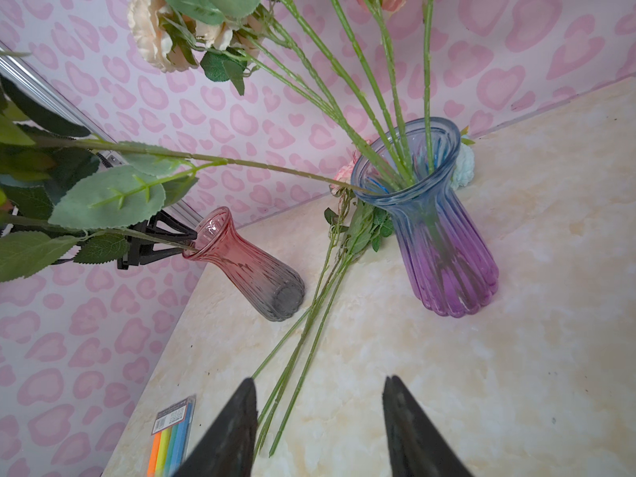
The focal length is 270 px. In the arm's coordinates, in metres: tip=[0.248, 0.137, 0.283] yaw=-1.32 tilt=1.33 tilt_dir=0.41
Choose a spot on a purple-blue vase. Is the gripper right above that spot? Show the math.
Purple-blue vase: pixel (452, 269)
Spot straight below the gripper: below the picture
Error right in the picture ≈ 0.058 m
Error up in the picture ≈ 0.157 m
Picture right, in the arm's axes = (cos(yaw), sin(yaw)) = (cos(-1.32), sin(-1.32)) = (0.248, -0.969)
Picture up, in the arm's axes = (-sin(yaw), cos(yaw)) = (0.969, 0.248)
Move = error right · picture right + error up · picture up = 0.058 · (0.248, -0.969) + 0.157 · (0.969, 0.248) = (0.167, -0.017) m
Goal = tip + move = (0.248, 0.137) + (0.167, -0.017) = (0.415, 0.120) m
Length of the move = √(0.167² + (-0.017)²) = 0.168 m
Lined up (within 0.02 m)? 0.168 ≥ 0.02, so no
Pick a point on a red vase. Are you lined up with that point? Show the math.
Red vase: pixel (269, 284)
Spot straight below the gripper: below the picture
Error right in the picture ≈ -0.222 m
Error up in the picture ≈ 0.261 m
Picture right, in the arm's axes = (cos(yaw), sin(yaw)) = (cos(-1.32), sin(-1.32)) = (0.248, -0.969)
Picture up, in the arm's axes = (-sin(yaw), cos(yaw)) = (0.969, 0.248)
Move = error right · picture right + error up · picture up = -0.222 · (0.248, -0.969) + 0.261 · (0.969, 0.248) = (0.198, 0.280) m
Goal = tip + move = (0.248, 0.137) + (0.198, 0.280) = (0.446, 0.417) m
Length of the move = √(0.198² + 0.280²) = 0.343 m
Lined up (within 0.02 m)? 0.343 ≥ 0.02, so no
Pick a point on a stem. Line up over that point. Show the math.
Stem: pixel (428, 131)
Spot straight below the gripper: below the picture
Error right in the picture ≈ 0.088 m
Error up in the picture ≈ 0.214 m
Picture right, in the arm's axes = (cos(yaw), sin(yaw)) = (cos(-1.32), sin(-1.32)) = (0.248, -0.969)
Picture up, in the arm's axes = (-sin(yaw), cos(yaw)) = (0.969, 0.248)
Move = error right · picture right + error up · picture up = 0.088 · (0.248, -0.969) + 0.214 · (0.969, 0.248) = (0.229, -0.032) m
Goal = tip + move = (0.248, 0.137) + (0.229, -0.032) = (0.477, 0.105) m
Length of the move = √(0.229² + (-0.032)²) = 0.231 m
Lined up before the move (within 0.02 m)? 0.231 ≥ 0.02, so no
